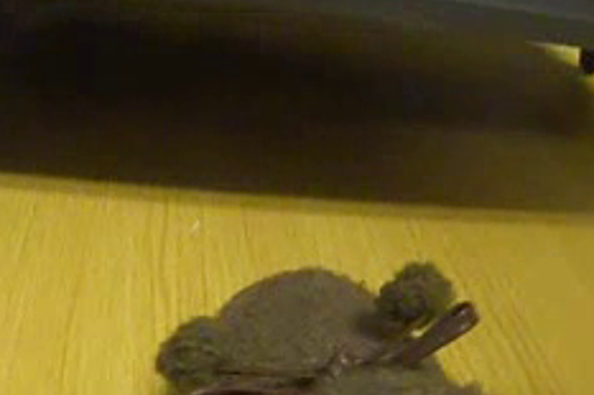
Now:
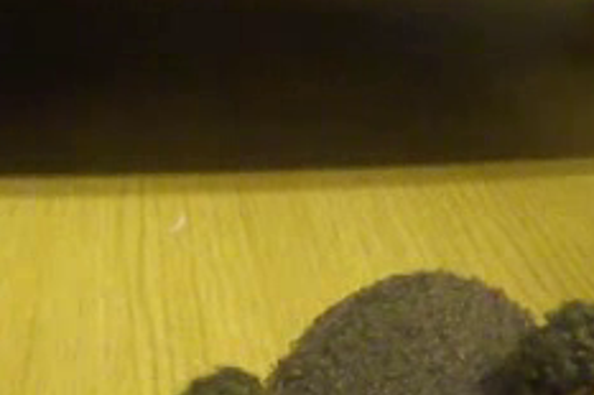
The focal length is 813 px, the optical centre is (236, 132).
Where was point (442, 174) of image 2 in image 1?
[409, 211]
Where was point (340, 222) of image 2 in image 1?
[321, 240]
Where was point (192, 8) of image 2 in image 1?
[221, 54]
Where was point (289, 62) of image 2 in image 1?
[298, 108]
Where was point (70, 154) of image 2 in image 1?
[112, 166]
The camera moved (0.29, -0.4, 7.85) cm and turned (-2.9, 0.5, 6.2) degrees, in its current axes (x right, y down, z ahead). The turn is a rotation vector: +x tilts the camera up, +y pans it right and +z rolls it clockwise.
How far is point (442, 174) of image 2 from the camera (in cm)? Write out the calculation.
Same point in image 1: (409, 211)
Lens distortion: too large to triangulate
Depth by eye ≈ 31.9 cm
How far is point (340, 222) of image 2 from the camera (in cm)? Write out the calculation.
Same point in image 1: (321, 240)
Lens distortion: too large to triangulate
Depth by eye ≈ 28.7 cm
